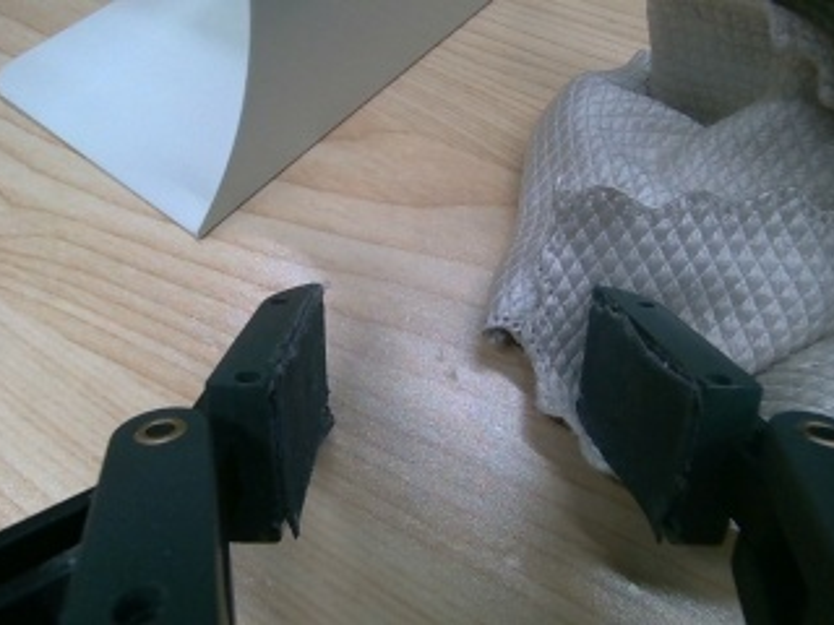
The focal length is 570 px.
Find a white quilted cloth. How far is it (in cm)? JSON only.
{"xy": [702, 204], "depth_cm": 9.6}
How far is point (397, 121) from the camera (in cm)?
14.6
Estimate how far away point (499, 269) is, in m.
0.12
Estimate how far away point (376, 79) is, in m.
0.15
